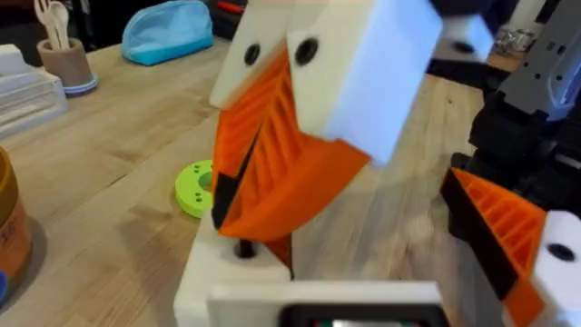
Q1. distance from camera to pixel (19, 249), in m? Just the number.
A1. 0.256

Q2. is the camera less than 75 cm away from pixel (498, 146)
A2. Yes.

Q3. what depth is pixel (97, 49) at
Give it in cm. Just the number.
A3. 257.1

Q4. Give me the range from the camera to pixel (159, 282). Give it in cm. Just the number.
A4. 29.6

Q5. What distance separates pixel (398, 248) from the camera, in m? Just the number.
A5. 0.377

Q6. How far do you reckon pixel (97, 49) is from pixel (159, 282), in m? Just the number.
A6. 2.842

